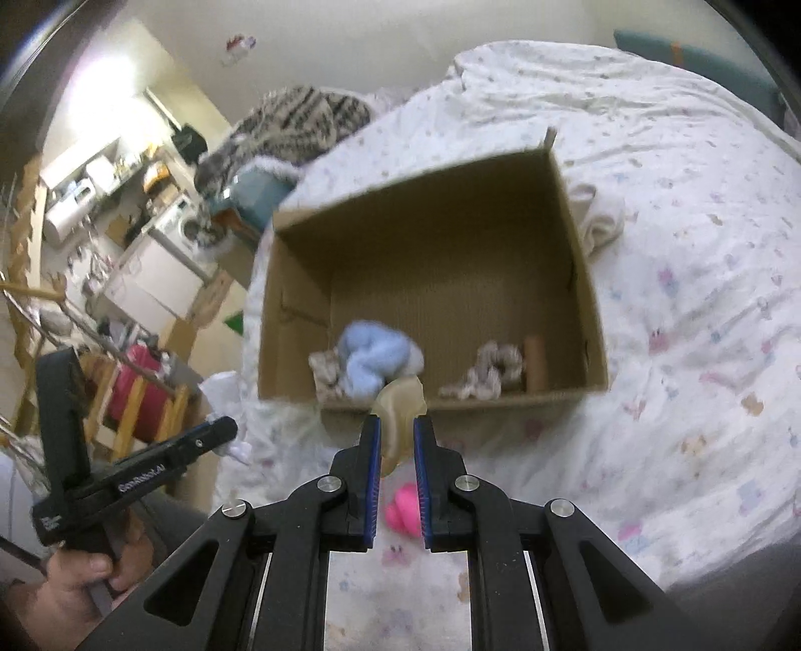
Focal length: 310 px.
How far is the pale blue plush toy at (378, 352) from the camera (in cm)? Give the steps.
True size ≈ 6.4 cm
Edges: (344, 371), (407, 336)
Size in the image = √((407 - 344)² + (371 - 336)²) = 72 px
Distance from the camera = focal length · true size / size in the image = 310 · 6.4 / 72 = 27.6 cm
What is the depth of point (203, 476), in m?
1.158
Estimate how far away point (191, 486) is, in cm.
116.1
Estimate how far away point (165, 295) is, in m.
2.103
